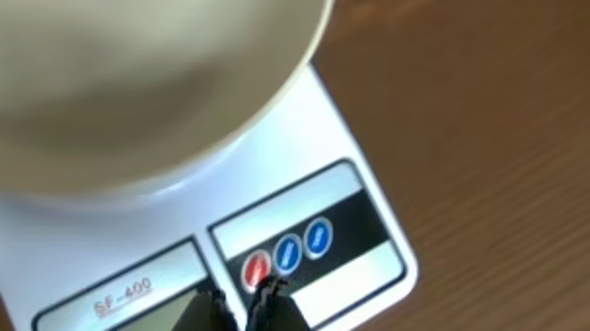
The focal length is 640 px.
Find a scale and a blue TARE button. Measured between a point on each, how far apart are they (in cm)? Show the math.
Scale: at (277, 209), depth ~ 25.7 cm
Blue TARE button: at (322, 226), depth ~ 25.8 cm
Difference across the image ~ 2.0 cm
Depth difference = 25.8 - 25.7 = 0.1 cm
Straight-line distance = sqrt(difference across the image**2 + depth difference**2) = sqrt(2.0**2 + 0.1**2) = 2.0 cm
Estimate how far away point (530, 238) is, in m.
0.288
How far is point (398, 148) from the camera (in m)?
0.296
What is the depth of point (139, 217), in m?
0.247
